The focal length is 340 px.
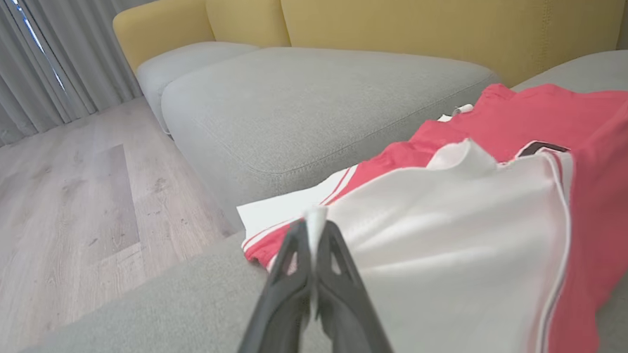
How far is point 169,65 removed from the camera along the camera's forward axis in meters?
1.710

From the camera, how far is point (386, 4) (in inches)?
37.17

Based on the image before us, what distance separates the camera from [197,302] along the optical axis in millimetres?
256

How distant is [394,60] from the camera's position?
78.2cm

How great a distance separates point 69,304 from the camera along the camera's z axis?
0.861m

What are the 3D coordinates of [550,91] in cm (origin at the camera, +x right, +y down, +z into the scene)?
(27.2, -9.8, 39.6)

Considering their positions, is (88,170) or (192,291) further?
(88,170)

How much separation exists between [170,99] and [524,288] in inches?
48.06

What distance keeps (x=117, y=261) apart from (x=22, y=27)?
274.6cm

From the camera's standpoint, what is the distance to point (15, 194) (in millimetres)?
1700

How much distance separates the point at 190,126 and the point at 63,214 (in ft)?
2.915

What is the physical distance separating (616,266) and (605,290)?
1.6cm

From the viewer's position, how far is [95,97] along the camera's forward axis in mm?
3010

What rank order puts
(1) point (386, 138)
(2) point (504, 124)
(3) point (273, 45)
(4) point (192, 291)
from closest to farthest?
(4) point (192, 291) → (2) point (504, 124) → (1) point (386, 138) → (3) point (273, 45)

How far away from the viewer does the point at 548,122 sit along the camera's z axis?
1.137 ft

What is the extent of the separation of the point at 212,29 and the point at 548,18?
2.233 m

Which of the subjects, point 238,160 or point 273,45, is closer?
point 238,160

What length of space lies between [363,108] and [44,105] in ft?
10.822

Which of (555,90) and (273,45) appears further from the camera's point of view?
(273,45)

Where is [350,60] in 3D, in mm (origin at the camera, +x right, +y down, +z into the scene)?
(89, -282, 856)

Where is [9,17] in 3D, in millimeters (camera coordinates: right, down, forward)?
(-2321, -1215, 2582)

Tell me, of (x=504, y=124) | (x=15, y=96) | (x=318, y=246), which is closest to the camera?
(x=318, y=246)

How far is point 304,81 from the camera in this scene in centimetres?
77.5
